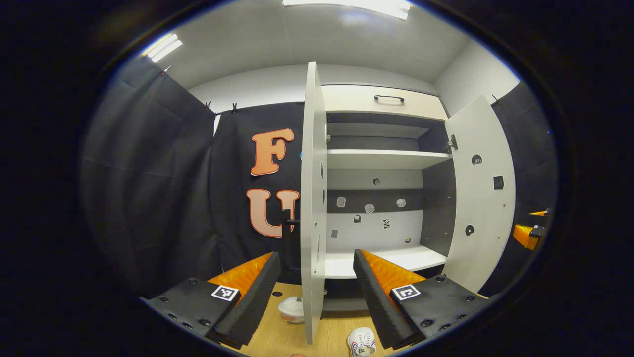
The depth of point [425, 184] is 627 mm.
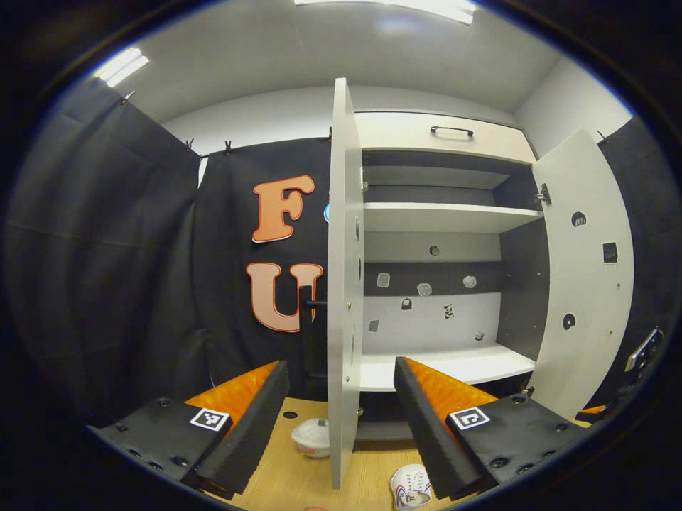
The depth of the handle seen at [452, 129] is 469 mm.
